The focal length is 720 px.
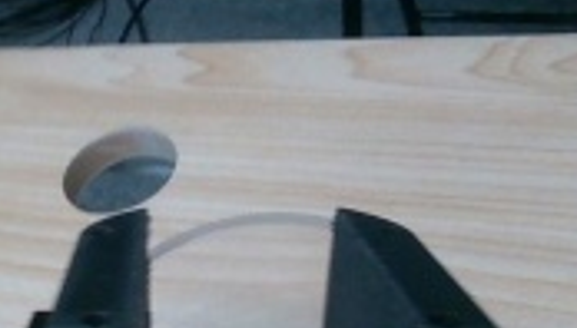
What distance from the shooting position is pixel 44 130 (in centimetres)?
31.8

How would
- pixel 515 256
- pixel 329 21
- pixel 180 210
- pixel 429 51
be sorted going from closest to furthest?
pixel 515 256 < pixel 180 210 < pixel 429 51 < pixel 329 21

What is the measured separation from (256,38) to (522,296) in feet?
3.947

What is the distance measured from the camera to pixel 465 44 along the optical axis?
31.3cm

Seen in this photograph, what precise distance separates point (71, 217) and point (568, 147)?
0.595ft

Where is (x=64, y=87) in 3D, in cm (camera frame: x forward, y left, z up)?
(34.0, 10.8, 3.7)

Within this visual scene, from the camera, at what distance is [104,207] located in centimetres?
28.1

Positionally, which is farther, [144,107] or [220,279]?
[144,107]

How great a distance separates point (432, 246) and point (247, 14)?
125.5 centimetres

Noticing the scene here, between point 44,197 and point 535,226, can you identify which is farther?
point 44,197

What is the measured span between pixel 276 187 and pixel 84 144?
0.306 ft

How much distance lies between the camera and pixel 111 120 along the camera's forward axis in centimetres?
31.5

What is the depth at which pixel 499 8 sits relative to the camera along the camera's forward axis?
3.970ft

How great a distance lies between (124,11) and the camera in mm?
1552

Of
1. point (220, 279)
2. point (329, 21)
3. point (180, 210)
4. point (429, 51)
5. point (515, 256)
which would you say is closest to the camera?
point (220, 279)

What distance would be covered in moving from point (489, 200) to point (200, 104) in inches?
4.97

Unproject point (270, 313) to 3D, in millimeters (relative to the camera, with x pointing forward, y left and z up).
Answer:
(143, 4, -30)

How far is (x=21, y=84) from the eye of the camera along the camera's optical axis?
1.145ft

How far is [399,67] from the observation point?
0.308 meters

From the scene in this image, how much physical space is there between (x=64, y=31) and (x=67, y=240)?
4.488 feet

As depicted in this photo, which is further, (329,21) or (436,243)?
(329,21)

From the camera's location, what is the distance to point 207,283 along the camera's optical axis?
134 mm

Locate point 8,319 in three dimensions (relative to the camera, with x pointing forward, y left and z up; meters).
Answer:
(0.244, 0.101, -0.056)
